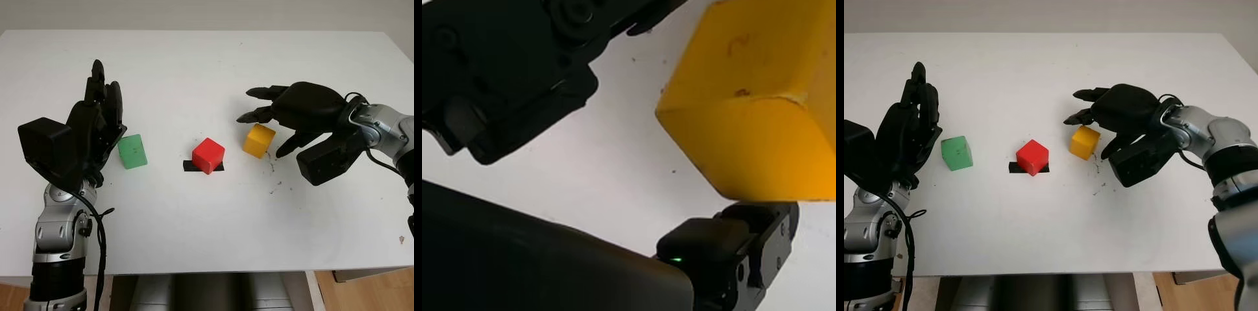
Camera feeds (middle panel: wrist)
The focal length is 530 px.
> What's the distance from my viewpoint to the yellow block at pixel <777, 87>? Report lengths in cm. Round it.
13 centimetres
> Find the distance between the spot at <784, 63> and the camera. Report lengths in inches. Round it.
5 inches
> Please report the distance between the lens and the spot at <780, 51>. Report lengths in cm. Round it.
14 centimetres
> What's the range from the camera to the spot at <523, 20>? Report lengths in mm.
88 millimetres
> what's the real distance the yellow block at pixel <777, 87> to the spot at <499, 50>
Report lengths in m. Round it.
0.07 metres
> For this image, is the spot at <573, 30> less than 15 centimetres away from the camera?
yes
